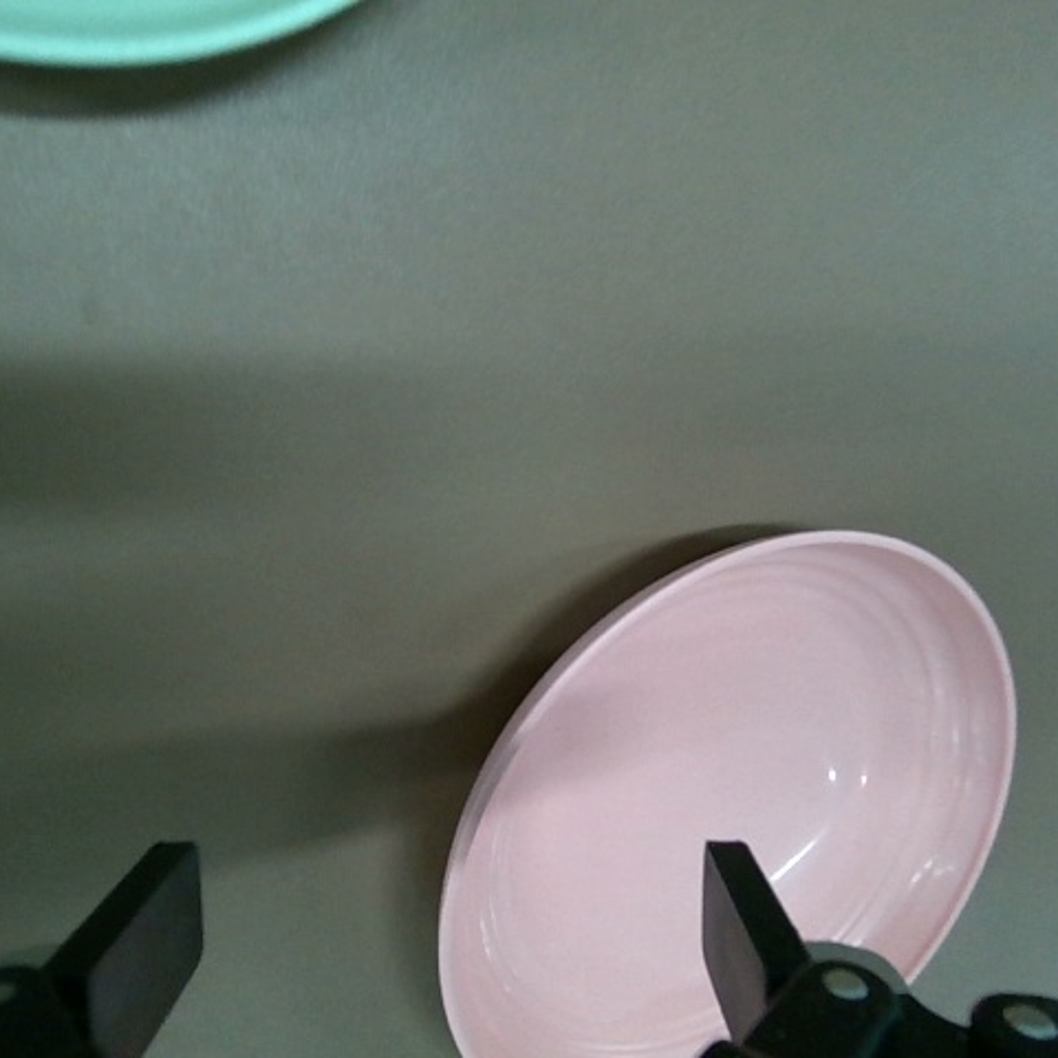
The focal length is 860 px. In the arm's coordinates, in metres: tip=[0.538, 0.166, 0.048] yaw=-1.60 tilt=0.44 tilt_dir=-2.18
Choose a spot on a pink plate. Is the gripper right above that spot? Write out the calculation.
Pink plate: pixel (801, 699)
Spot straight below the gripper: (383, 723)
Error right in the picture ~ 0.131 m
Error up in the picture ~ -0.022 m (measured in the arm's xy plane; from this camera angle, the point appears above the landing spot)
Picture right, in the arm's axes = (cos(yaw), sin(yaw)) = (cos(-1.60), sin(-1.60)) = (-0.029, -1.000)
Picture up, in the arm's axes = (-sin(yaw), cos(yaw)) = (1.000, -0.029)
Move = error right * picture right + error up * picture up = 0.131 * (-0.029, -1.000) + (-0.022) * (1.000, -0.029) = (-0.026, -0.130) m
Target = tip + move = (0.538, 0.166) + (-0.026, -0.130) = (0.512, 0.036) m
Length of the move = sqrt((-0.026)**2 + (-0.130)**2) = 0.133 m
Lined up (within 0.02 m)? 0.133 >= 0.02, so no
